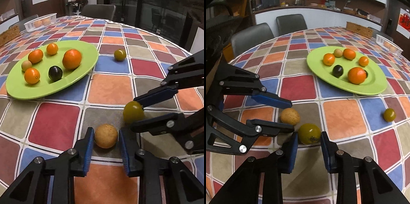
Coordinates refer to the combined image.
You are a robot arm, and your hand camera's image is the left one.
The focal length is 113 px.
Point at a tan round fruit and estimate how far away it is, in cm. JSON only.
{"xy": [105, 135], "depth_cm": 11.2}
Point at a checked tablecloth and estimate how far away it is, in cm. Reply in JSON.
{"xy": [56, 122], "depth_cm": 14.4}
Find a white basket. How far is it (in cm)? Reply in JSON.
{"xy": [39, 23], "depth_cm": 50.6}
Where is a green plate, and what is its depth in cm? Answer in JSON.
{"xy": [77, 77], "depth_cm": 17.2}
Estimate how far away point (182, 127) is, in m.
0.08
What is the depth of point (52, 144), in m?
0.12
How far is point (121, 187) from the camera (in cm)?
9.5
